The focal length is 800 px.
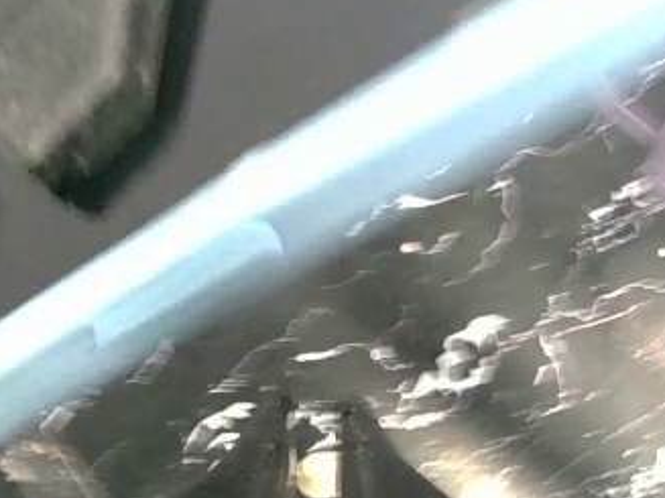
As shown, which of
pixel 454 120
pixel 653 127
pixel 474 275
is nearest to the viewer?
pixel 454 120

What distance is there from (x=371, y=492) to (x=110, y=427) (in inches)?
12.22

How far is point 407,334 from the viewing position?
0.387 meters

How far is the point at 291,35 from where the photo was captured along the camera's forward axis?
0.066m

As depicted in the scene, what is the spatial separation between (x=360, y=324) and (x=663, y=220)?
160 mm

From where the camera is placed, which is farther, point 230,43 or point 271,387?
point 271,387

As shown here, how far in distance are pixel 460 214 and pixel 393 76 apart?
0.358 m

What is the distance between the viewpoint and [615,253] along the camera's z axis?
396mm

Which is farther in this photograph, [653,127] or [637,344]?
[653,127]

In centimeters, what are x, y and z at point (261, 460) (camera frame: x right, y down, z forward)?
(-1.0, 2.9, 10.8)

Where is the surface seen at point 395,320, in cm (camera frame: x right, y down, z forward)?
(3.1, 3.5, 39.1)

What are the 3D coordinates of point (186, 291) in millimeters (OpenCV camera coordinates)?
(-11, 3, 62)

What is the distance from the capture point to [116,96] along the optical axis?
0.066 m

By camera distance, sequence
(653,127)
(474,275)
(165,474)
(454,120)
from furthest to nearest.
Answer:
(653,127) > (474,275) > (165,474) > (454,120)

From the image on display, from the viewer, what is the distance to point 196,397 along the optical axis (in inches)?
15.05

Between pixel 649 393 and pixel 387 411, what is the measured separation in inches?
4.79

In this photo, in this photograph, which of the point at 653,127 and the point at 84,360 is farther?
the point at 653,127

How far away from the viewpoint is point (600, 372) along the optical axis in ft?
1.220

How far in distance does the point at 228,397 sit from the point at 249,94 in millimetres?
329

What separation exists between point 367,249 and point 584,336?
11.4 cm

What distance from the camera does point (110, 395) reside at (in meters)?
0.386

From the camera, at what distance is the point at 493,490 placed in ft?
1.158

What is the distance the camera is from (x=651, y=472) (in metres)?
0.351
